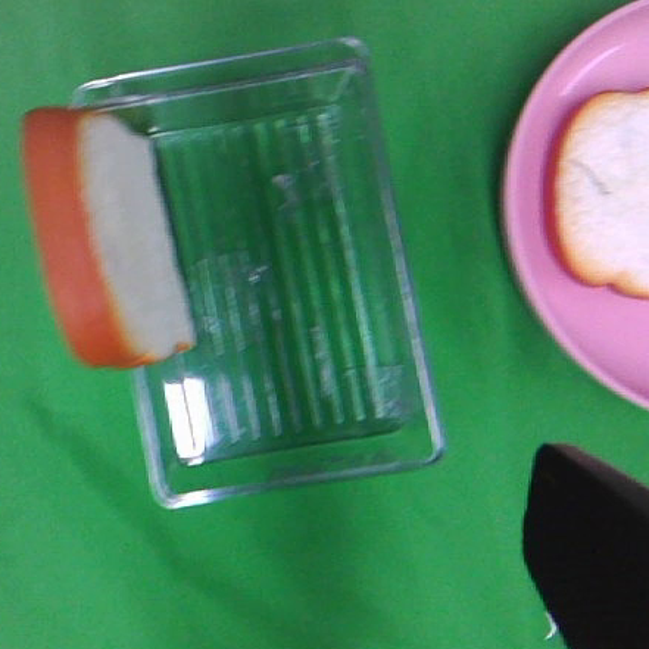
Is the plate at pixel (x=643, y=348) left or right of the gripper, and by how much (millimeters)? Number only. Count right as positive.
211
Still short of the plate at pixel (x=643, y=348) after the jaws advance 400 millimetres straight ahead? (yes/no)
No
